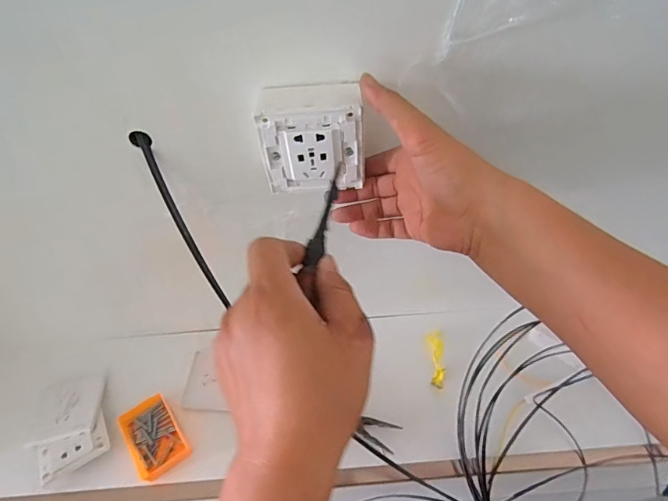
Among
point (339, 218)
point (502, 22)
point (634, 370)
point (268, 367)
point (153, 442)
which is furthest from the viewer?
point (153, 442)

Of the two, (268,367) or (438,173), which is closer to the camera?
(268,367)

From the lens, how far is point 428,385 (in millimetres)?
602

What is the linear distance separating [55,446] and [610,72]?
1024 mm

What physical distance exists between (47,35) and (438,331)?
3.004ft

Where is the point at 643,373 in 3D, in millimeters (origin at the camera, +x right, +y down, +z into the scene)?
(181, 72, 257)

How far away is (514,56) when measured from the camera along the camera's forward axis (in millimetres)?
344

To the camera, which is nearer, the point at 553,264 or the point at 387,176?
the point at 553,264

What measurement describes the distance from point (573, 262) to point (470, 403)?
13.03 inches

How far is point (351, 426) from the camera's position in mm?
235

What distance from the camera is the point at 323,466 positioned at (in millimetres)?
220

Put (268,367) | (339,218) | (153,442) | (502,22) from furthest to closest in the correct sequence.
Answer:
1. (153,442)
2. (339,218)
3. (502,22)
4. (268,367)

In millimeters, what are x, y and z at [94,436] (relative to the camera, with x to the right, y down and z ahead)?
(-310, 241, 576)

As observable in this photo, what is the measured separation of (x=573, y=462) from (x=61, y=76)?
42.63 inches

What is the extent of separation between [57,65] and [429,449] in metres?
0.96

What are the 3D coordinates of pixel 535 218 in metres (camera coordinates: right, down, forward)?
(0.130, -0.020, 0.285)

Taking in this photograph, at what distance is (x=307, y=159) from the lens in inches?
14.40

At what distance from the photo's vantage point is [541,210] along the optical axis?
28.7 centimetres

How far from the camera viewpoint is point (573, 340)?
288 millimetres

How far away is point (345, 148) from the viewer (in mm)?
365

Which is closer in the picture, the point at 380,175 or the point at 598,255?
the point at 598,255

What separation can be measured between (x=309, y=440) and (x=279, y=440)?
15mm

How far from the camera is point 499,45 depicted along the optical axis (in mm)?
334
